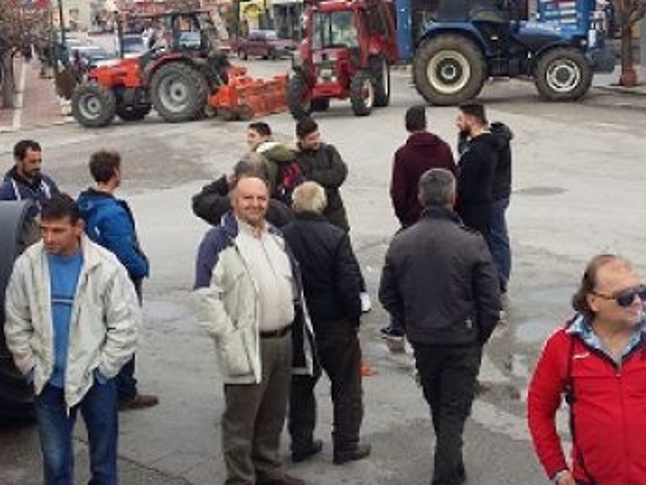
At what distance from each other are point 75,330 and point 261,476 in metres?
1.47

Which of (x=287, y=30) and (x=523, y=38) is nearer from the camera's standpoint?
(x=523, y=38)

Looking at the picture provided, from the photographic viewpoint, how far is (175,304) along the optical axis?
1007 cm

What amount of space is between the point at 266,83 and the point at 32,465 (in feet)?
63.5

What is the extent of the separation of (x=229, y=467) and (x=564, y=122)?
16.6 metres

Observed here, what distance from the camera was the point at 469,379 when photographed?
220 inches

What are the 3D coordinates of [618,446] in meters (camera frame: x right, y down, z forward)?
(0.95, 0.65, 3.91)

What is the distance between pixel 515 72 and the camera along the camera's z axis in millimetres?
25022

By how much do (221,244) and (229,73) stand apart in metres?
20.2

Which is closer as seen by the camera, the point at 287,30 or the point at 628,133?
the point at 628,133

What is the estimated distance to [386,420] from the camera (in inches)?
276

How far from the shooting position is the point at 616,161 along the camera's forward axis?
54.5 ft

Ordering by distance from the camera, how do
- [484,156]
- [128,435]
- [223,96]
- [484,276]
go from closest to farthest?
[484,276] → [128,435] → [484,156] → [223,96]

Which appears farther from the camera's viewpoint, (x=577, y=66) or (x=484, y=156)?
(x=577, y=66)

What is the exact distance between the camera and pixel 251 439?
5.88 m

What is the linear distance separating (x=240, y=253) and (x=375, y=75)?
19.5 meters

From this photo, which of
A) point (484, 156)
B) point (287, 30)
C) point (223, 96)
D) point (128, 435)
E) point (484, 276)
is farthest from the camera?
point (287, 30)

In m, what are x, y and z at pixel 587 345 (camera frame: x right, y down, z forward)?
(0.86, 0.34, 4.00)

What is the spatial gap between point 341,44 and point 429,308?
19.6m

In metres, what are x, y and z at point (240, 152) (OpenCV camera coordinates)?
(-1.32, -1.45, 19.81)

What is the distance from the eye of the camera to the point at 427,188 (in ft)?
18.5

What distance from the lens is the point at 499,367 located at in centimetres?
795

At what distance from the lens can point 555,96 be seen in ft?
81.5
